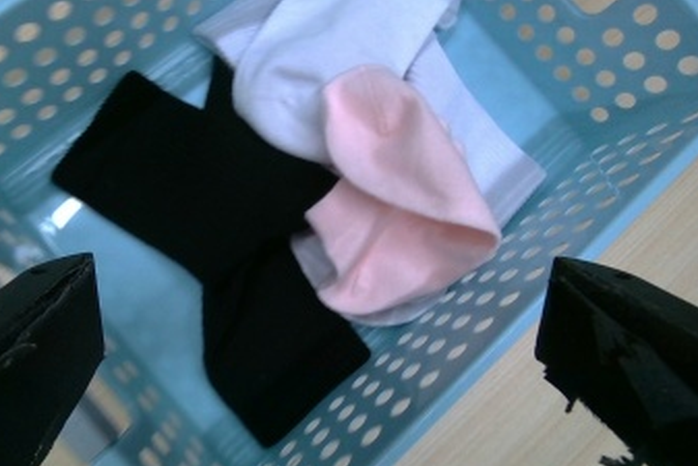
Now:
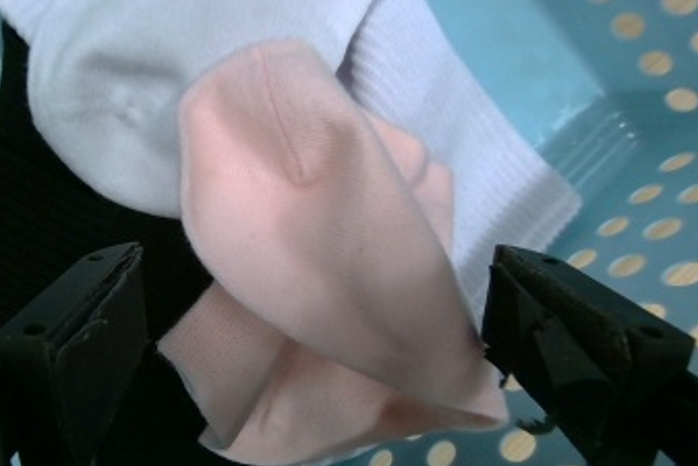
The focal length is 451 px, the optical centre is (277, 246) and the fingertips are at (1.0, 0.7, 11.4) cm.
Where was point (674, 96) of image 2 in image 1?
[594, 112]
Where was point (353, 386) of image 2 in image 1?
[412, 257]
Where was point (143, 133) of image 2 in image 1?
[294, 111]
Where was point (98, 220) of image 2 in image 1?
[263, 154]
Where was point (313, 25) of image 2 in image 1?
[387, 62]
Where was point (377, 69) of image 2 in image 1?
[420, 87]
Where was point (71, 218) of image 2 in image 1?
[247, 155]
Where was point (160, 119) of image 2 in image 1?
[305, 103]
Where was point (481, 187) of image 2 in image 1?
[483, 163]
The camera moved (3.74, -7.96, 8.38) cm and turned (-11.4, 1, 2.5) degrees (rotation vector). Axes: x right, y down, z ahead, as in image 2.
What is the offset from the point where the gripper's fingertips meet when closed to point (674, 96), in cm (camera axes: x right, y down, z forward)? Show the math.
Match in image 1: (594, 112)
Lens distortion: small
Corrected for the turn = (594, 112) rotated by (11.4, -1, -2.5) degrees = (601, -6)
Disparity in y = -6 − 96 = -102 px
Pixels from centre = -6 − 246 = -252 px
Depth = (focal length × move down − pixels from centre × move ahead) / disparity = (451 × (-7.96) − (-252) × 8.38) / (-102) = (-3589.96 − (-2111.76)) / (-102) = -1478.2 / (-102) = 14.5 cm
Right of the camera ≈ 12.9 cm
Down from the camera ≈ -4.9 cm
From the fingertips = (right, down, depth) − fingertips = (12.9, -4.9, 14.5) − (1.0, 0.7, 11.4) = (11.9, -5.6, 3.1) cm
Would closing now pinch that exact spot? no
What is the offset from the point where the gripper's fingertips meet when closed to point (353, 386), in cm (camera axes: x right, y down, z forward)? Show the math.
Match in image 1: (412, 257)
Lens distortion: small
Corrected for the turn = (412, 257) rotated by (11.4, -1, -2.5) degrees = (404, 161)
Disparity in y = 161 − 386 = -225 px
Pixels from centre = 161 − 246 = -85 px
Depth = (focal length × move down − pixels from centre × move ahead) / disparity = (451 × (-7.96) − (-85) × 8.38) / (-225) = (-3589.96 − (-712.3)) / (-225) = -2877.66 / (-225) = 12.8 cm
Right of the camera = (x − centre x) × depth / focal length = (353 − 277) × 12.8 / 451 = 2.2 cm
Down from the camera = (y − centre y) × depth / focal length = (386 − 246) × 12.8 / 451 = 4.0 cm
From the fingertips = (right, down, depth) − fingertips = (2.2, 4.0, 12.8) − (1.0, 0.7, 11.4) = (1.2, 3.3, 1.4) cm
Would closing now pinch that exact spot? no
